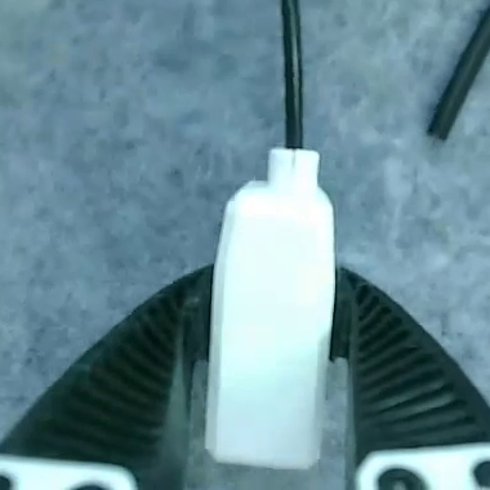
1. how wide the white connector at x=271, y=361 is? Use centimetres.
Somewhere near 2.3 cm.
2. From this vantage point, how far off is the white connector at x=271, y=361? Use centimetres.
Approximately 10.7 cm.
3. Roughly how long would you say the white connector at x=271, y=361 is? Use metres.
I'd put the white connector at x=271, y=361 at 0.059 m.
